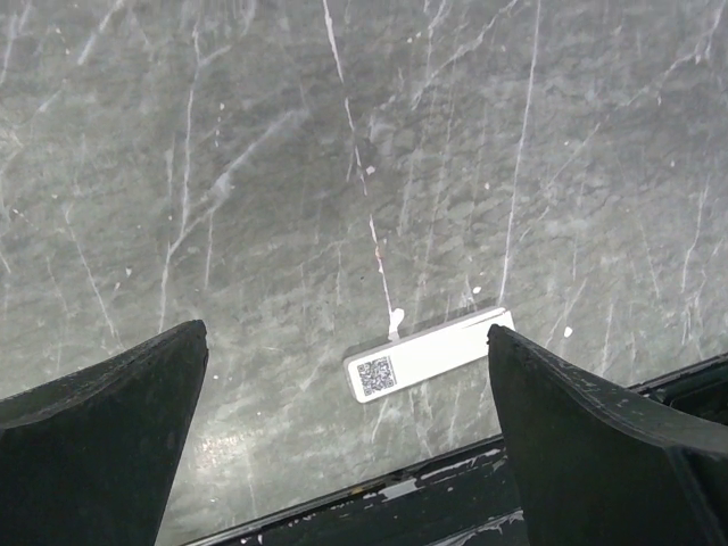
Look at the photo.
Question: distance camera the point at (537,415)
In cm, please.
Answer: 10.6 cm

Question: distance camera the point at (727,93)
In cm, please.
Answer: 53.6 cm

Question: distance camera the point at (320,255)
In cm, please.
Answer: 40.2 cm

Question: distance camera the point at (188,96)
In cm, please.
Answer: 37.5 cm

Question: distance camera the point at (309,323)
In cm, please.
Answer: 39.8 cm

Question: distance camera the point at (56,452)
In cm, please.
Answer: 7.8 cm

